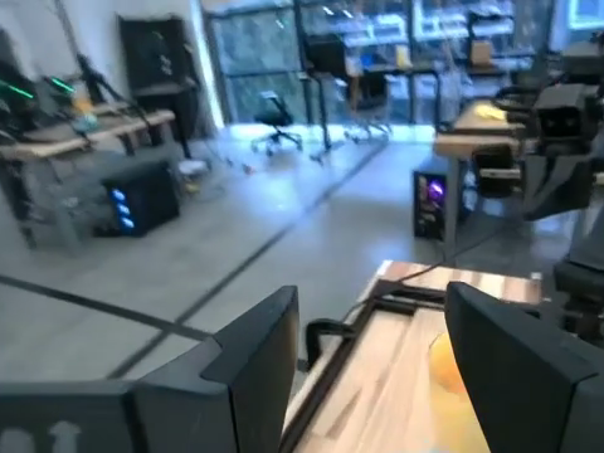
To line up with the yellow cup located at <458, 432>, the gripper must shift right.
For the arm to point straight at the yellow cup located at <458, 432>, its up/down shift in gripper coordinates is 199 millimeters down.
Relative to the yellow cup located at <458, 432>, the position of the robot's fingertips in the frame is higher.
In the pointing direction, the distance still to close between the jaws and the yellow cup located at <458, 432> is 146 millimeters.
